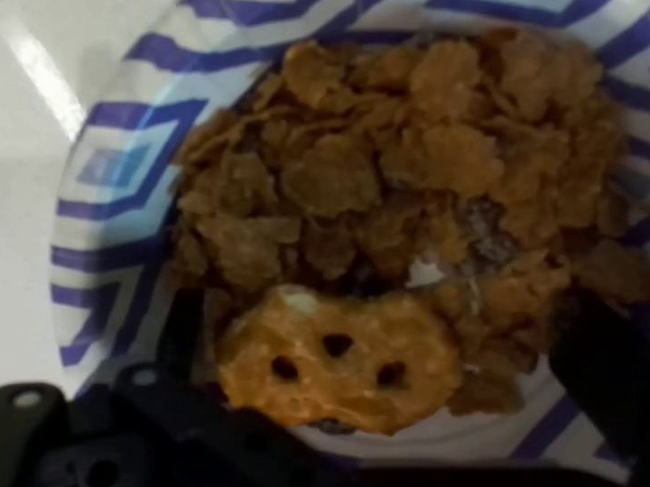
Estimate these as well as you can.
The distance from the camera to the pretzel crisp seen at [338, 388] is 0.153 m.
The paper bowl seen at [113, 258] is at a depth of 0.134 m.
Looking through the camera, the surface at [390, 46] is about 0.140 m away.
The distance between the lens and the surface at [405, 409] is 0.156 m.
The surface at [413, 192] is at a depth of 0.150 m.
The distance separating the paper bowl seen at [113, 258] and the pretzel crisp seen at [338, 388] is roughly 0.059 m.
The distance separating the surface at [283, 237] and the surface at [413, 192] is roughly 0.030 m.
